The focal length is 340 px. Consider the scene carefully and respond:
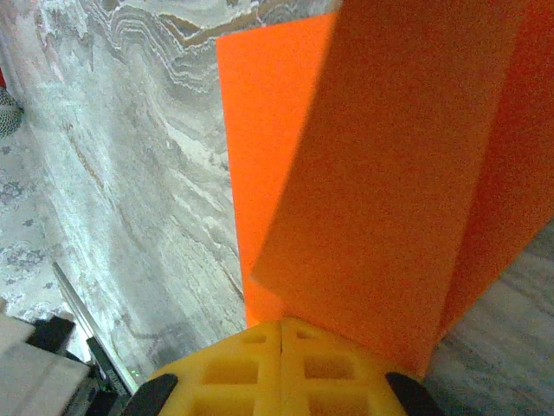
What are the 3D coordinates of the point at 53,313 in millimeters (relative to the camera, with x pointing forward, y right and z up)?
(589, -396, -185)

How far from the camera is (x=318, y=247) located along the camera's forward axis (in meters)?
0.07

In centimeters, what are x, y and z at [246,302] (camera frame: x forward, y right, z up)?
(10.4, -1.0, -2.9)

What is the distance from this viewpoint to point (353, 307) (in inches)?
2.82

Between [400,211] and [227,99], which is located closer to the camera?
[400,211]

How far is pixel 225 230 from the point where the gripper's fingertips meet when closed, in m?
0.04

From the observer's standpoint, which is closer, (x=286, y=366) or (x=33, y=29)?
(x=286, y=366)

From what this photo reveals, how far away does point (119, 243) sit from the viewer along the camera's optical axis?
0.672 ft

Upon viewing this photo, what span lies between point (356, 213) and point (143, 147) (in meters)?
0.10

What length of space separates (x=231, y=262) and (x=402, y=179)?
0.07 metres

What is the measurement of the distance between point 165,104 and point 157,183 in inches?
1.42

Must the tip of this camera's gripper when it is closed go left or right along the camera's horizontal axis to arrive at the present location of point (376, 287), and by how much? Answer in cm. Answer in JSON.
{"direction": "right", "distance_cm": 1.8}

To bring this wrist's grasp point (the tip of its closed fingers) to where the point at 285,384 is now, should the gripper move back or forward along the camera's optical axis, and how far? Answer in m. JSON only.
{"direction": "back", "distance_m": 0.033}

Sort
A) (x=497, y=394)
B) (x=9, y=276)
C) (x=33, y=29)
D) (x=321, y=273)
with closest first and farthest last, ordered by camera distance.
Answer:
1. (x=497, y=394)
2. (x=321, y=273)
3. (x=33, y=29)
4. (x=9, y=276)

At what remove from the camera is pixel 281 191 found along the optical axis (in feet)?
0.26

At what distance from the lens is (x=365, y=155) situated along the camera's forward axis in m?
0.06

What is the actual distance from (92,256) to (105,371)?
0.570 ft

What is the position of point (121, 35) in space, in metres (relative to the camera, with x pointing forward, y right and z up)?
(0.122, -0.057, 0.063)

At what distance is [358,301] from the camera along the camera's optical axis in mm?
70

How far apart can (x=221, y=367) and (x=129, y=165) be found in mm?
114

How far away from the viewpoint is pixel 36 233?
0.54 meters

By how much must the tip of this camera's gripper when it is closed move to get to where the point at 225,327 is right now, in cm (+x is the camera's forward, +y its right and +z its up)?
(3.2, -2.1, -0.9)

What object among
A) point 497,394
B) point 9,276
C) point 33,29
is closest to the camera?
point 497,394

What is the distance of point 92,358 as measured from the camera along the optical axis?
414 mm

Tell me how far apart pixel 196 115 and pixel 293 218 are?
4.5 centimetres

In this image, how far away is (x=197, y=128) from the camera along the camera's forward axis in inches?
3.98
